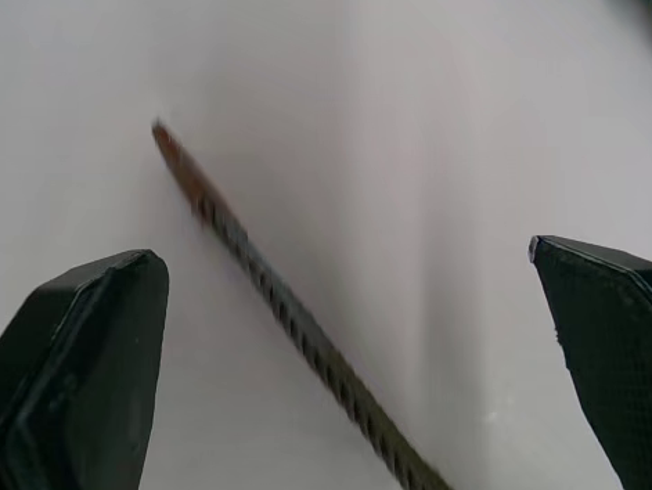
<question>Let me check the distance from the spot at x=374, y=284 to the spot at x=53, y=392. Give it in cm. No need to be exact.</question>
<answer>~12 centimeters</answer>
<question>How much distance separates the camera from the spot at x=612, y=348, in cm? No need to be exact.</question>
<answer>Maybe 8 centimeters.</answer>
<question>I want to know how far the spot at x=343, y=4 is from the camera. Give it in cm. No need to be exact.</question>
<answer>19 centimeters from the camera.</answer>
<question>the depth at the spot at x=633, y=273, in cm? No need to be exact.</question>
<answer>7 centimeters or so.</answer>
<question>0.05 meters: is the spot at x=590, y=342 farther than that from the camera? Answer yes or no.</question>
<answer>yes</answer>
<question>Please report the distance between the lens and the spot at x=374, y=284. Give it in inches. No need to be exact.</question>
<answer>Roughly 7 inches.</answer>
